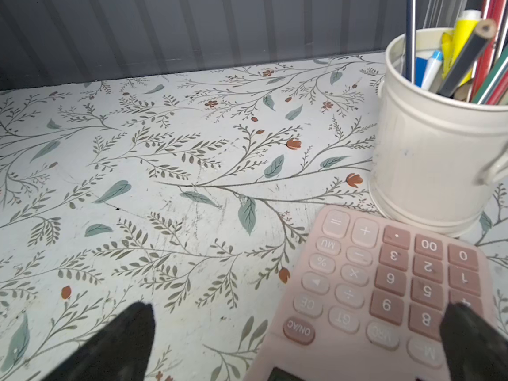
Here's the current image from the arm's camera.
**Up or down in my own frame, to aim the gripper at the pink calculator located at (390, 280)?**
down

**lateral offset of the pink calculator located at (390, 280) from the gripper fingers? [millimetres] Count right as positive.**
+59

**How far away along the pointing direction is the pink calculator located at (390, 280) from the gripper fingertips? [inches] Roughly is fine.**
3

